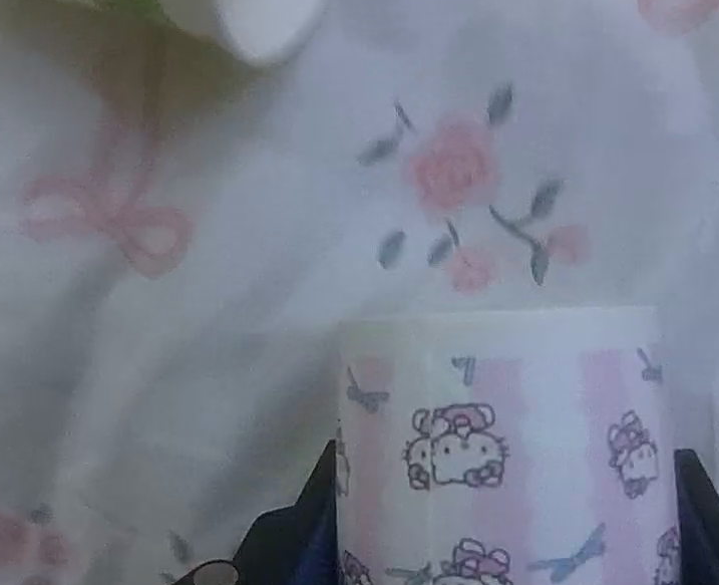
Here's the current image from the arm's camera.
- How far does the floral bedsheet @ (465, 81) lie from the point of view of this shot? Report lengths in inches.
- 5.3 in
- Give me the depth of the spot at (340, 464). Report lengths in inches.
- 3.8 in
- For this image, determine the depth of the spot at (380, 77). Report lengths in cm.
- 13.5 cm
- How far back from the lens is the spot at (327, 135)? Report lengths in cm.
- 13.6 cm
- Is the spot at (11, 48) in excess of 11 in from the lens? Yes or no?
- no
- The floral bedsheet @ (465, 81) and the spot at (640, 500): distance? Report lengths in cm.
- 9.8 cm
